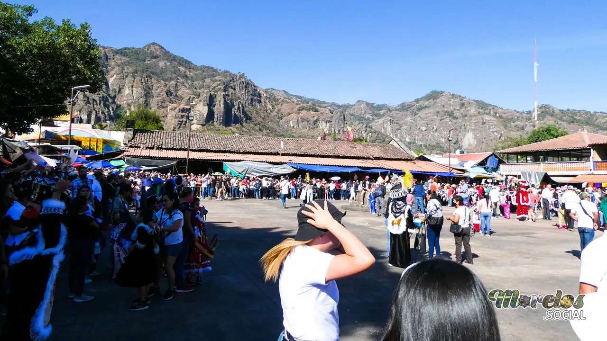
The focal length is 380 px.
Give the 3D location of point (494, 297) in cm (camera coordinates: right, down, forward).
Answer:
(132, 88, 260)

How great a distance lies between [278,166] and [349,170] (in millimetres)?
6381

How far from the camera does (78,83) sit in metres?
21.1

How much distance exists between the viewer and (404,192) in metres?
7.71

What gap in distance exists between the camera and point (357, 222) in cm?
1429

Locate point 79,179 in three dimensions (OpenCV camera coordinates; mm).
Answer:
(-4860, 191, 8180)

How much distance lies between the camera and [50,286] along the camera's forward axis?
3729 mm

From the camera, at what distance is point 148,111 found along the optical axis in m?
70.6

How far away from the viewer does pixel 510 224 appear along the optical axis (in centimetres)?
1569

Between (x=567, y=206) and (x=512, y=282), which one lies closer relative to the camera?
(x=512, y=282)

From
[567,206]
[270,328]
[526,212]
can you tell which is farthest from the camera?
[526,212]

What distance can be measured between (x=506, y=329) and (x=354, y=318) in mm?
1822

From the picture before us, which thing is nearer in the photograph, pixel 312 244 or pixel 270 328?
pixel 312 244

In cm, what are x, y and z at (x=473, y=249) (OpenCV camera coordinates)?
(435, 202, 959)

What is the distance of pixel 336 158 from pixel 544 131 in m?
45.2

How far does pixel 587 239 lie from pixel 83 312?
883 cm

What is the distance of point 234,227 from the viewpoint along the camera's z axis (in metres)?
11.9

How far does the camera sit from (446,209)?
21.5 m

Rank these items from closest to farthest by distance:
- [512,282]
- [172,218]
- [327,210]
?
[327,210] → [172,218] → [512,282]

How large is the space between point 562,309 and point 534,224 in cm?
1579

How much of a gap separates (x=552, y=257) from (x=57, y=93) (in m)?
22.8

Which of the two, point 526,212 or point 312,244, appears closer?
point 312,244

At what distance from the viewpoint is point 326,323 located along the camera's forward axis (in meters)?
2.10
